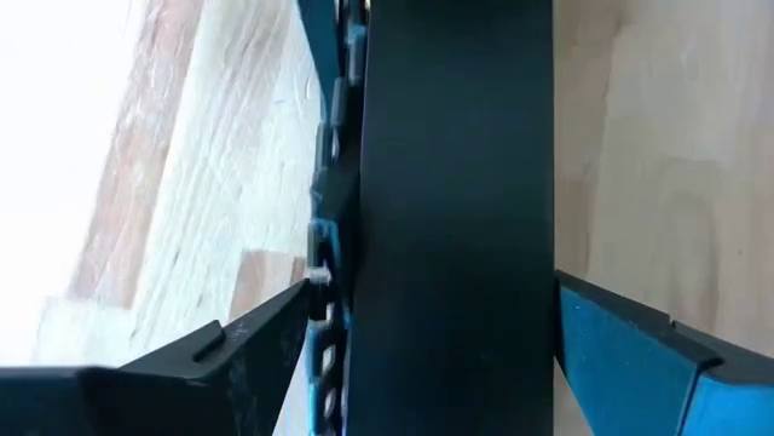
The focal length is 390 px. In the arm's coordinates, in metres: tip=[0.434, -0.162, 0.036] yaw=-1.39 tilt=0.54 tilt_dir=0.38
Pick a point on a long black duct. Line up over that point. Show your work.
Long black duct: pixel (454, 182)
Spot straight below the gripper: (426, 289)
Offset right in the picture ~ 0.008 m
Offset up in the picture ~ 0.027 m
Picture right, in the arm's axes = (cos(yaw), sin(yaw)) = (cos(-1.39), sin(-1.39)) = (0.180, -0.984)
Picture up, in the arm's axes = (-sin(yaw), cos(yaw)) = (0.984, 0.180)
Move = offset right * picture right + offset up * picture up = 0.008 * (0.180, -0.984) + 0.027 * (0.984, 0.180) = (0.028, -0.003) m
New position = tip + move = (0.434, -0.162) + (0.028, -0.003) = (0.462, -0.165) m
Length of the move = sqrt(0.028**2 + (-0.003)**2) = 0.028 m
Lined up before the move (within 0.02 m)? 0.028 >= 0.02, so no
